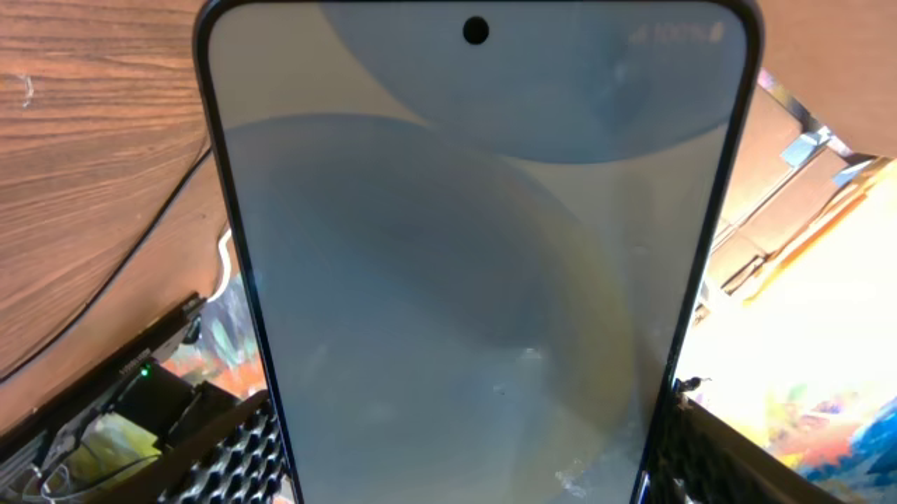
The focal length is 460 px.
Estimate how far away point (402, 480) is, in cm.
9.6
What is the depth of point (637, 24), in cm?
6.0
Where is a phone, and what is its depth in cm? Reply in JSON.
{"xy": [474, 147], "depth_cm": 6.8}
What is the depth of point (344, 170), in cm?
7.0
